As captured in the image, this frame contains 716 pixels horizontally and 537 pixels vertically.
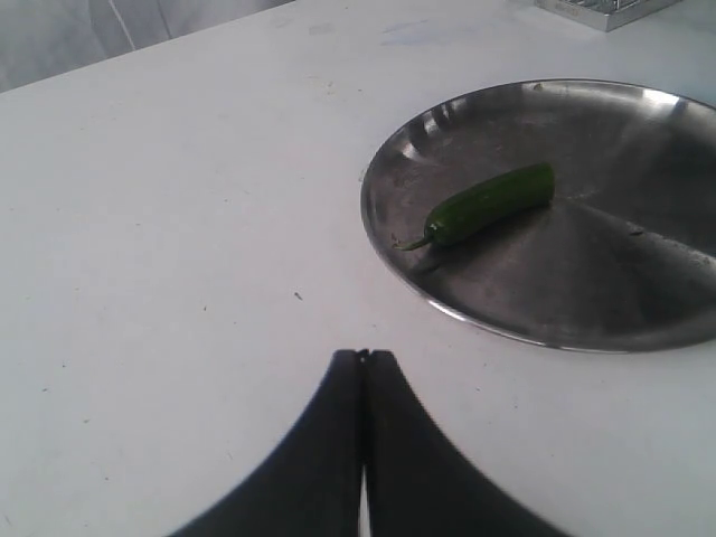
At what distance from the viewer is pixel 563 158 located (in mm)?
383

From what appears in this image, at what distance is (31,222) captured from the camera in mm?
432

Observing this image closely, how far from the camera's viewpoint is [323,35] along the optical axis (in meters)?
0.638

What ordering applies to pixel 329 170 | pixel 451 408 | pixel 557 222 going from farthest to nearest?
pixel 329 170
pixel 557 222
pixel 451 408

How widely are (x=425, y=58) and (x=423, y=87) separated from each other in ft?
0.208

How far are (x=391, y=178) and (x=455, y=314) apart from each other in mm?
134

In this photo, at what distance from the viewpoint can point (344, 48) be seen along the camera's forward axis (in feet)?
1.970

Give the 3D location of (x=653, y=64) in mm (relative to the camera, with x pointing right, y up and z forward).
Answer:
(255, 153, 477)

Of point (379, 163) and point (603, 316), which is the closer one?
point (603, 316)

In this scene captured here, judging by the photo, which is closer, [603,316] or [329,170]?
[603,316]

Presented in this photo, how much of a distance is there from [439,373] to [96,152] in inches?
15.22

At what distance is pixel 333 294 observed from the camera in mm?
325

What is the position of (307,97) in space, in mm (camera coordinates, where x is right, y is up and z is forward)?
(-47, 138, 525)

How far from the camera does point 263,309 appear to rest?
32.4cm

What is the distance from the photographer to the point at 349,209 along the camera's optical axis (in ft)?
1.258

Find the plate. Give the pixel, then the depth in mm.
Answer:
(469,301), 304 mm

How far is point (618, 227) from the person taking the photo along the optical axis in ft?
1.084

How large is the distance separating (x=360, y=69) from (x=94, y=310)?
34.1 cm
